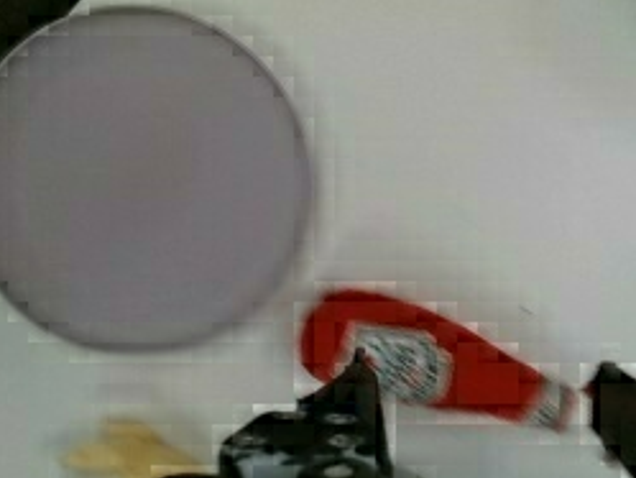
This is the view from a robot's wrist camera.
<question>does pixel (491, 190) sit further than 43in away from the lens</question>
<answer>no</answer>
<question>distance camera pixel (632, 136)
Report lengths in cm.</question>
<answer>56.2cm</answer>
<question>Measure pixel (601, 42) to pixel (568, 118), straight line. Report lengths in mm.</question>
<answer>61mm</answer>
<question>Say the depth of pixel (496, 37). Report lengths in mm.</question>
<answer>573mm</answer>
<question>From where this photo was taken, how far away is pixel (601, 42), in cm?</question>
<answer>56.9cm</answer>
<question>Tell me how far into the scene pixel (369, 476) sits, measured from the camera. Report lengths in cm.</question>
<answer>10.9cm</answer>
